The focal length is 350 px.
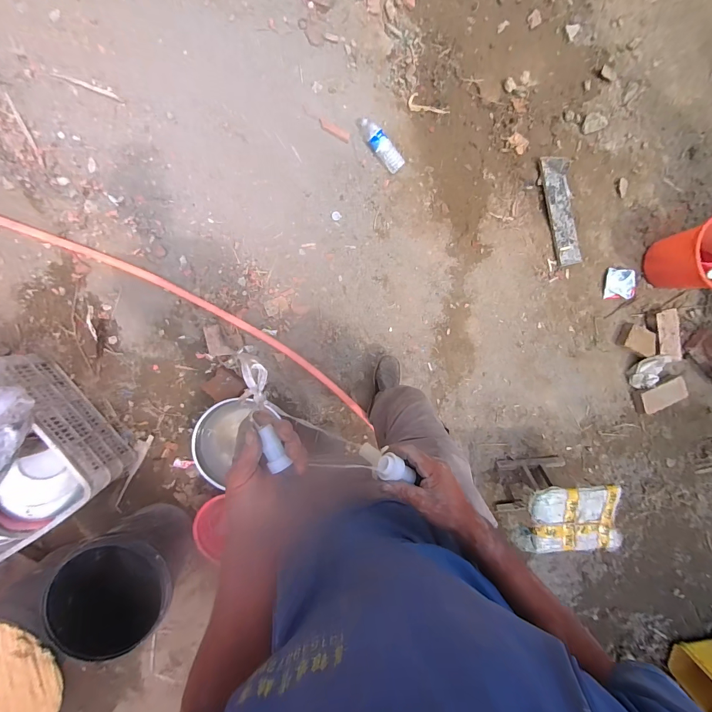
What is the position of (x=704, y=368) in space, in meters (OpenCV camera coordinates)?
(1.518, 0.052, 1.534)

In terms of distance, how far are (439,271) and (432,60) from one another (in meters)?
0.815

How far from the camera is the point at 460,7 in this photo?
136.9 centimetres

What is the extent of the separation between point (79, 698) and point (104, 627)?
483mm

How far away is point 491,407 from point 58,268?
1.656 m

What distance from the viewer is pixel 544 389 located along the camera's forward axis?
1475 mm

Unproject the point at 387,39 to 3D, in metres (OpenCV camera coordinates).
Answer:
(0.117, -1.180, 1.311)

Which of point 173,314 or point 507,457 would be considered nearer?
point 173,314

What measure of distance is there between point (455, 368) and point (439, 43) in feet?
4.143

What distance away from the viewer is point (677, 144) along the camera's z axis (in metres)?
1.483

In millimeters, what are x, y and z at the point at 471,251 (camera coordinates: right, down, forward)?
(455, -411, 1388)

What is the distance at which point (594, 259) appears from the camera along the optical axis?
146.7 cm

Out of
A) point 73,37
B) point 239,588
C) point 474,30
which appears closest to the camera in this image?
point 239,588

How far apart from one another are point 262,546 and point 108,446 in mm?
1079

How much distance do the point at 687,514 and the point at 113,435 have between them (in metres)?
2.430

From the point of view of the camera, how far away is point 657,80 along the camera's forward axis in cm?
143.4

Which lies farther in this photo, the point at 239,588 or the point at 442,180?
the point at 442,180

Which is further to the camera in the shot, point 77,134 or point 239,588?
point 77,134

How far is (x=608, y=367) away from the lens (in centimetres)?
150.1

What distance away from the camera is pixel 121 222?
1.220 metres

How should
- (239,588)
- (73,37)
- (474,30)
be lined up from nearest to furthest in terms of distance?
(239,588) → (73,37) → (474,30)

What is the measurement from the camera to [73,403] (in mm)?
1179

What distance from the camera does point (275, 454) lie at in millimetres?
421
